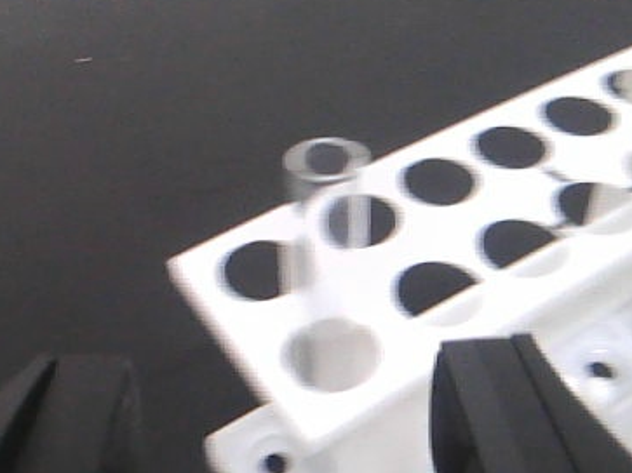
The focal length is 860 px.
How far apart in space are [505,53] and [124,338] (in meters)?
0.274

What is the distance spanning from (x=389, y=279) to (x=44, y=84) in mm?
318

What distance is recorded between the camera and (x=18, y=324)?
13.77 inches

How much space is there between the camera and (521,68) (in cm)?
47.5

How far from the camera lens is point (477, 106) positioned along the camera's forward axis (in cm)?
44.9

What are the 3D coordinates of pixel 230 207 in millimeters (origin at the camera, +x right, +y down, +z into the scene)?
(-40, -13, 397)

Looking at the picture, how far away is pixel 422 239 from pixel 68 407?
152 millimetres

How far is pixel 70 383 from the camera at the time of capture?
0.354 feet

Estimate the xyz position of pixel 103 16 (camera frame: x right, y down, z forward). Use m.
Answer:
(-0.134, -0.139, 0.531)

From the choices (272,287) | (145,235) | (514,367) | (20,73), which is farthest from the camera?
(20,73)

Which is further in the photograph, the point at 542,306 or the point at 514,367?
the point at 542,306

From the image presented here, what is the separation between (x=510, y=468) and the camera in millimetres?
90

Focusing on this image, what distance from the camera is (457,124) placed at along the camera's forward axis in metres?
0.440

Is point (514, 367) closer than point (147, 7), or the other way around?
point (514, 367)

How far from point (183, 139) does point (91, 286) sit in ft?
0.344

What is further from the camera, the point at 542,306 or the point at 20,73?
the point at 20,73

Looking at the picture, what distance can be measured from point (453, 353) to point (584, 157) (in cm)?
17.3

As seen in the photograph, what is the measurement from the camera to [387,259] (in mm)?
235

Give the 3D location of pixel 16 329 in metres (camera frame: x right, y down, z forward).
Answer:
(-0.121, 0.038, 0.347)

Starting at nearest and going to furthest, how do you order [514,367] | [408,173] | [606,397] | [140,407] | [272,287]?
1. [514,367]
2. [408,173]
3. [606,397]
4. [140,407]
5. [272,287]

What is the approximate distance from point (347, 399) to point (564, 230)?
0.080 metres

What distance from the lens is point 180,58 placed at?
1.618ft

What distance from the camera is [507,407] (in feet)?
0.329
